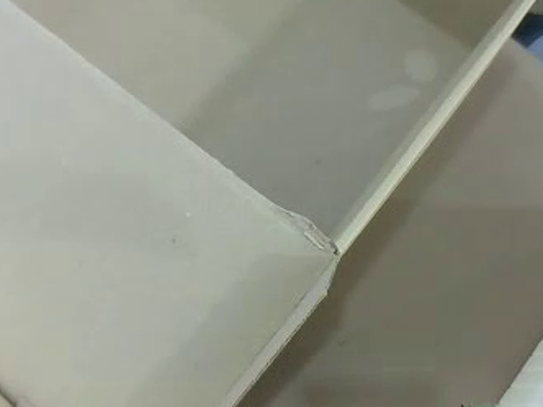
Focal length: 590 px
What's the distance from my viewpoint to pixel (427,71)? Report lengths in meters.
Maybe 0.394 m.
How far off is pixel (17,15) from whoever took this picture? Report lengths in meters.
0.268 m from the camera.
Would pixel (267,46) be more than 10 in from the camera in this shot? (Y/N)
Y
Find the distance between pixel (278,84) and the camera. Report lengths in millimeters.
I'd estimate 389 mm.
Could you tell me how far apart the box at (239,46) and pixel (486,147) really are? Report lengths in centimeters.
18.2 cm or so.
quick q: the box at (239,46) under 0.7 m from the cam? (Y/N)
Y
